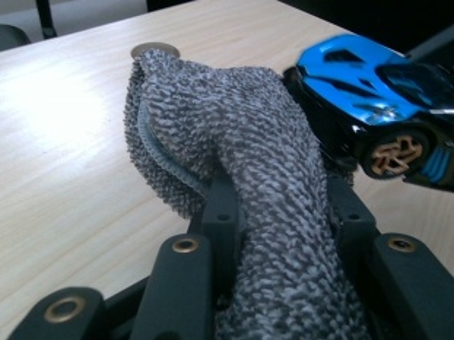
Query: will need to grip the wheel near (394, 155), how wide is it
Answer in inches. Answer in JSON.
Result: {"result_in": 0.9}
